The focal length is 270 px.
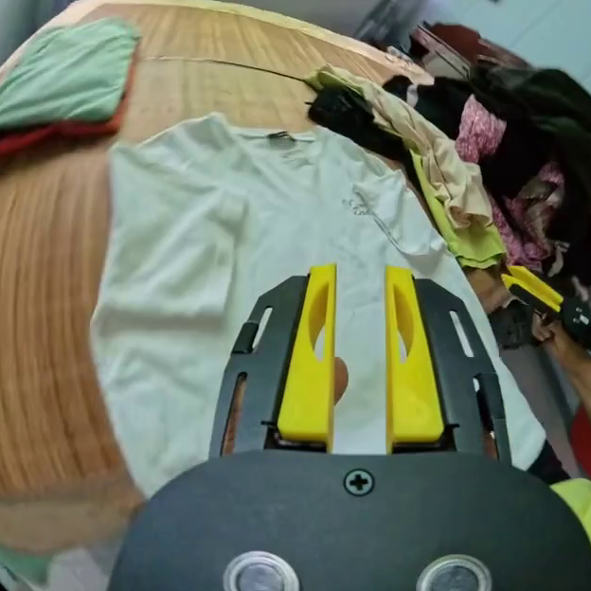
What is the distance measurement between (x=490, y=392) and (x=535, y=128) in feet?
3.05

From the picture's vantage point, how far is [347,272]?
0.41 m

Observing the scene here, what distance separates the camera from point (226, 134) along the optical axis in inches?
17.63

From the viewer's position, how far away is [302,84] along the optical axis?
65.6 cm

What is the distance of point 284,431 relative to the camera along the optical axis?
0.07 m

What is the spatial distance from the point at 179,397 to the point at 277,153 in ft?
1.43

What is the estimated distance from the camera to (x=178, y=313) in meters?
0.30

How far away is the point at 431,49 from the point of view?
4.450ft

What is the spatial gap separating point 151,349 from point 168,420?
0.250ft

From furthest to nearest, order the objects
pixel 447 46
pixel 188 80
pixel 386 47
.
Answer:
pixel 386 47 > pixel 447 46 > pixel 188 80

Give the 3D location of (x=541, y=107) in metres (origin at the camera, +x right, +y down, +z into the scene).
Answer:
(0.740, -0.601, 0.461)

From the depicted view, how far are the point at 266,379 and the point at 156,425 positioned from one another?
0.771 feet

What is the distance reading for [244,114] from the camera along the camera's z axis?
49.8 centimetres

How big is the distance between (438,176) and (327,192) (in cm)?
41.1

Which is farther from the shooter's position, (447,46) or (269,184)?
(447,46)

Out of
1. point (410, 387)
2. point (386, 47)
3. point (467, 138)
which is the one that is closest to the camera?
point (410, 387)

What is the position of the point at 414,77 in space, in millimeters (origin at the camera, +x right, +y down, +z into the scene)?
(701, -1444, 1270)

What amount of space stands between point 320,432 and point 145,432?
0.25m

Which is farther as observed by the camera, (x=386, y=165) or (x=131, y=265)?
(x=386, y=165)

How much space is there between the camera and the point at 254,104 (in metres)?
0.53

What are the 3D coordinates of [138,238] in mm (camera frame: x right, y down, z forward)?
(-206, -68, 319)

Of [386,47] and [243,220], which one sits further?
[386,47]

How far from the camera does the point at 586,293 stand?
89.1cm
